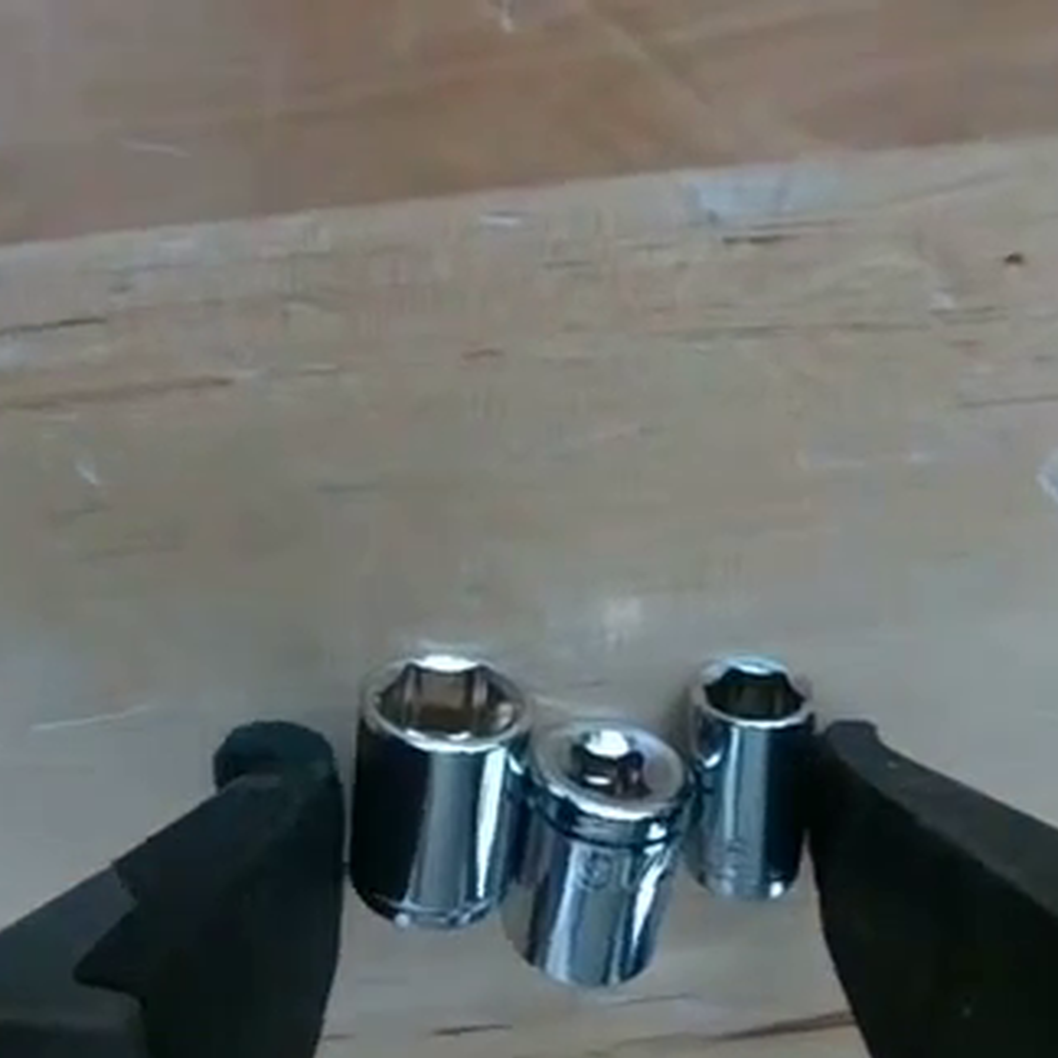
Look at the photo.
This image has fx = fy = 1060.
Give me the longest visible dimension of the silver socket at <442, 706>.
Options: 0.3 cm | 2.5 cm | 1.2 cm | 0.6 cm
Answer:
2.5 cm
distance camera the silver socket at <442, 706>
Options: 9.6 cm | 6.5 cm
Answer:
9.6 cm
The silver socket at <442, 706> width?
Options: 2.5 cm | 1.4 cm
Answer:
1.4 cm
